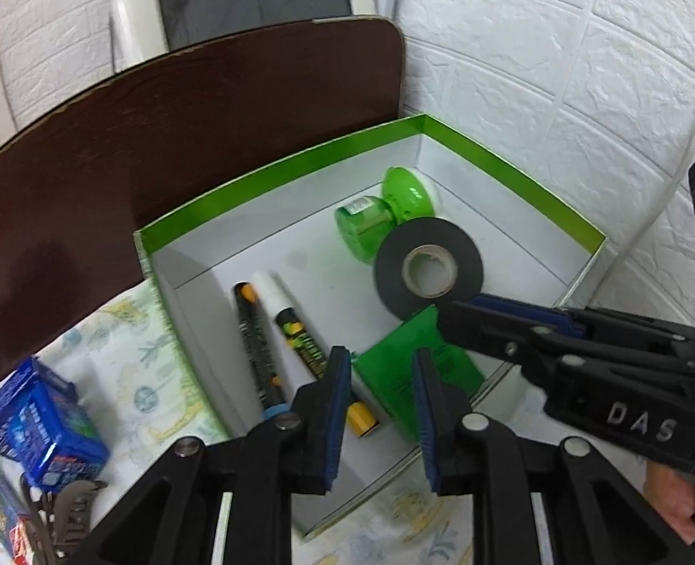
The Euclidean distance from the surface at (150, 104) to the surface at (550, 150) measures 0.283 m.
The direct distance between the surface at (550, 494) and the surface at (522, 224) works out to 0.256 m.
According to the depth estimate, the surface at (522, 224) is 0.266 m from the camera.
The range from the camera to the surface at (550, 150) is 0.211 m.
